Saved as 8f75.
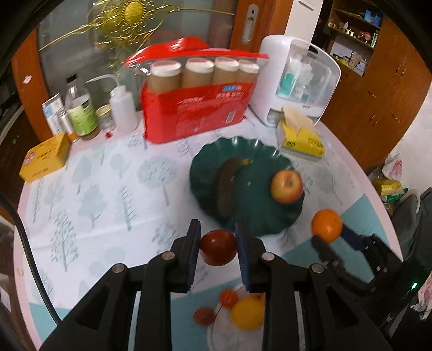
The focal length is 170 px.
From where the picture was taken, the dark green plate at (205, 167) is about 339 mm away.
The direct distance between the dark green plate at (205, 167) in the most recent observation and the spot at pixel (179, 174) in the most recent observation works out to 57 mm.
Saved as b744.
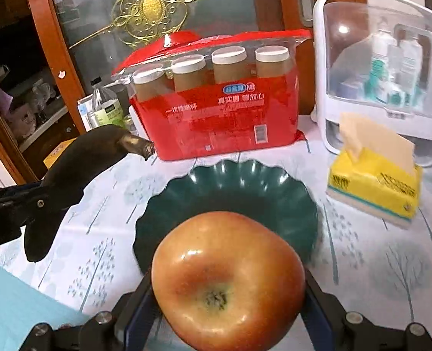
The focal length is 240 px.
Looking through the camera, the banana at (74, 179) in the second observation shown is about 147 mm away.
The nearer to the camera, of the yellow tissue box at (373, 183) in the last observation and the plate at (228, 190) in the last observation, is the yellow tissue box.
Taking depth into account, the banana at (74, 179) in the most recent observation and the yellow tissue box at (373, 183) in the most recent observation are 321 mm apart.
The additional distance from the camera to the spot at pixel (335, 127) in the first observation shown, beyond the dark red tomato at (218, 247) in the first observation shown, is 1406 mm.
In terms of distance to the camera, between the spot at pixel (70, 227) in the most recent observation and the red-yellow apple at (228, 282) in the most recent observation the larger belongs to the spot at pixel (70, 227) in the most recent observation.
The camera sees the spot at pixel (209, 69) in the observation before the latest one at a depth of 269 mm.
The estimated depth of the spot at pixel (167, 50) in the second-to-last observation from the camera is 221 mm.
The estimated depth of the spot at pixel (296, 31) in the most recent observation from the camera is 310 mm.
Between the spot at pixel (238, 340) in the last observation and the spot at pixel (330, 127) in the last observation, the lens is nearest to the spot at pixel (238, 340) in the last observation.
